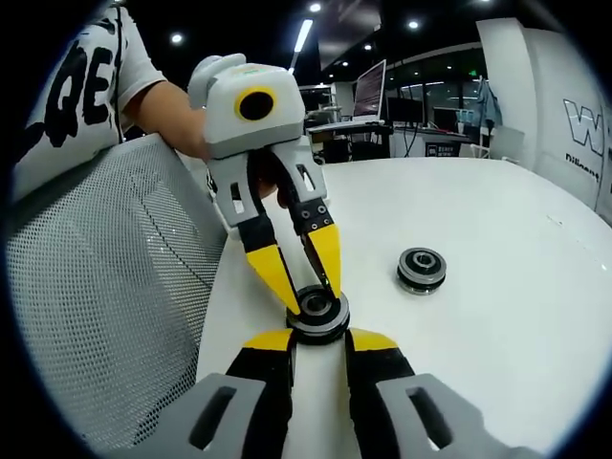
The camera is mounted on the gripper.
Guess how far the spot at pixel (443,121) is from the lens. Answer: About 230.6 cm.
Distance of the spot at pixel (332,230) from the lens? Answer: That's 13.3 cm.
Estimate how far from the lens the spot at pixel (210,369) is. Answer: About 10.3 cm.
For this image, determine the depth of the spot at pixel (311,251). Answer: Maybe 13.5 cm.
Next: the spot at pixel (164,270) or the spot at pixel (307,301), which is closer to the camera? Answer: The spot at pixel (307,301) is the nearer one.
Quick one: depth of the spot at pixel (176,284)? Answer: Somewhere near 15.4 cm.
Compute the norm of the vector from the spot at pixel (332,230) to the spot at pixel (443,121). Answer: I'd say 341.9 cm.
